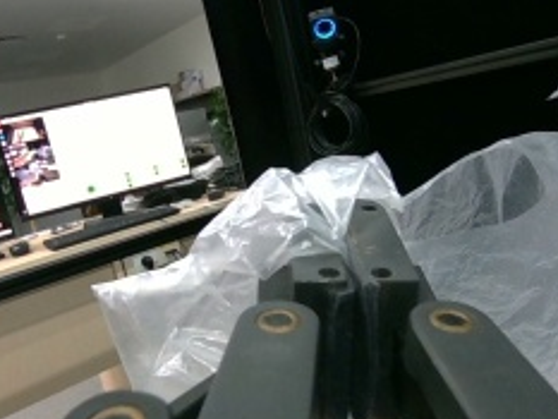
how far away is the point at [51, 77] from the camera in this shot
The point at [51, 77] sits about 582.6cm away.

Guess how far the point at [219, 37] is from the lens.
Approximately 137.4cm.

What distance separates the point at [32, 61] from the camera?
It's roughly 558.5cm from the lens.

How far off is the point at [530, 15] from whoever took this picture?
I'd estimate 99.9cm.

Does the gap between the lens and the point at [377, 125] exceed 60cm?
yes

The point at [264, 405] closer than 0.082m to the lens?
yes

